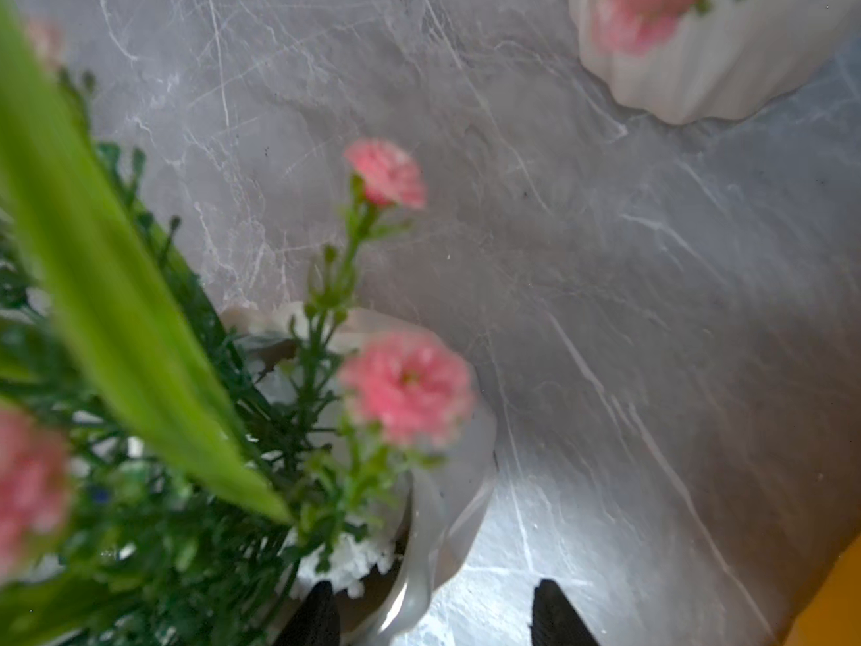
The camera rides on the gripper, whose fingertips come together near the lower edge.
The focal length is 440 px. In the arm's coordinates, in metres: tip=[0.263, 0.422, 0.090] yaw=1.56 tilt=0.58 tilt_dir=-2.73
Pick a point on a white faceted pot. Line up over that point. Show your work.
White faceted pot: pixel (742, 53)
Spot straight below the gripper: (491, 511)
Offset right in the picture ≈ 0.076 m
Offset up in the picture ≈ 0.130 m
Picture right, in the arm's axes = (cos(yaw), sin(yaw)) = (cos(1.56), sin(1.56)) = (0.011, 1.000)
Picture up, in the arm's axes = (-sin(yaw), cos(yaw)) = (-1.000, 0.011)
Move = offset right × picture right + offset up × picture up = 0.076 × (0.011, 1.000) + 0.130 × (-1.000, 0.011) = (-0.129, 0.077) m
Goal = tip + move = (0.263, 0.422) + (-0.129, 0.077) = (0.134, 0.499) m
Distance to move = √((-0.129)² + 0.077²) = 0.150 m
Lined up before moving (within 0.02 m)? 0.150 ≥ 0.02, so no
